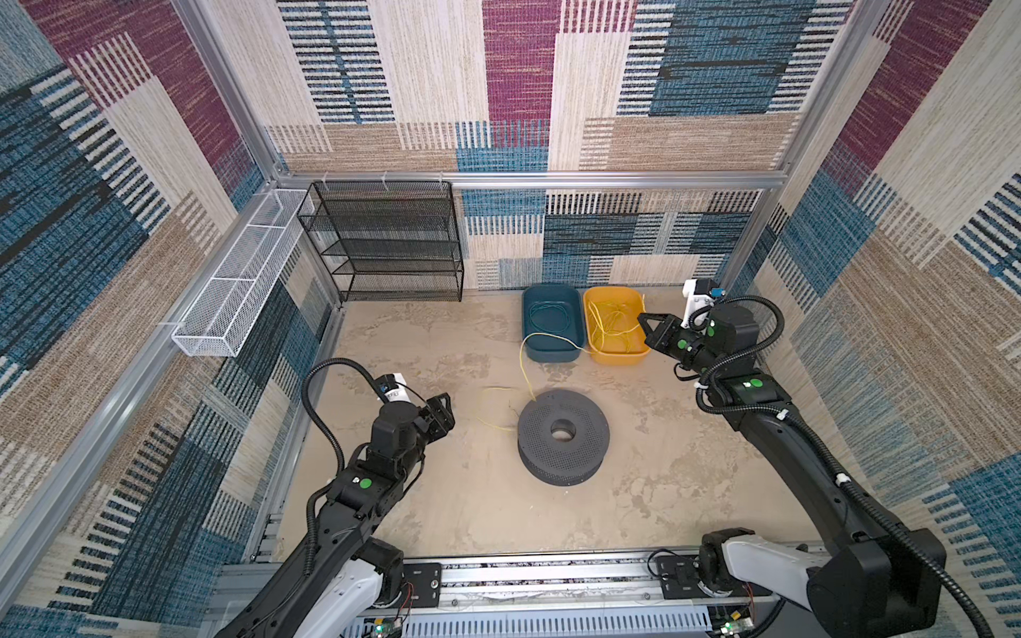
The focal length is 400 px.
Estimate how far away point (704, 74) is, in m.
0.82
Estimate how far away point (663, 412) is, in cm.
97.7
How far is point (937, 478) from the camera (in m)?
0.64
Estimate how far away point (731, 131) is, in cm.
91.9
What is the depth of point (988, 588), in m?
0.58
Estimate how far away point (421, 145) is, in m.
0.92
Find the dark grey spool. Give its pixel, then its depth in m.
(563, 435), 0.926 m
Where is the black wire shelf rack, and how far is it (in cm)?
(375, 240), 112.2 cm
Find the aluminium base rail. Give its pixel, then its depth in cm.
(582, 595), 73.3 cm
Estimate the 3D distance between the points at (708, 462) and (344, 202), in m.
1.07
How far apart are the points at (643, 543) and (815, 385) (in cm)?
52.7
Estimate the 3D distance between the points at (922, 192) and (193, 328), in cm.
121.9
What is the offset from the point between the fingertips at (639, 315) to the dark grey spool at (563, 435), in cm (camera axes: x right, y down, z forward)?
-13.0, 27.0, 14.0
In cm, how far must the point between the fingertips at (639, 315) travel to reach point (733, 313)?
20.7
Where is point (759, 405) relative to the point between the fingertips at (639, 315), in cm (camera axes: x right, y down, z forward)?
8.4, 12.9, -24.8
